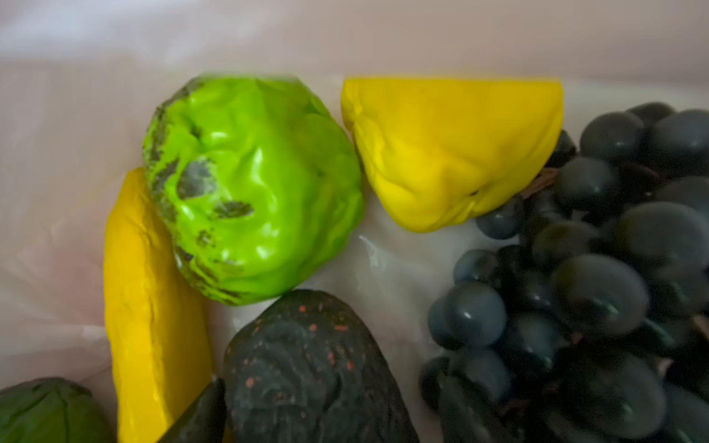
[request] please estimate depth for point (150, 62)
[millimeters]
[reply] 166 millimeters
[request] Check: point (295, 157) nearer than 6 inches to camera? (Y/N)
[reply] Y
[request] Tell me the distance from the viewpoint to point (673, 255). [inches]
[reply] 2.9 inches
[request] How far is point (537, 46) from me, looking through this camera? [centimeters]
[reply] 17.3 centimeters
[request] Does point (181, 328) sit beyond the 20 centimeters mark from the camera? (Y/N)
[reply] N
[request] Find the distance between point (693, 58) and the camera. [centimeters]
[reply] 17.2 centimeters
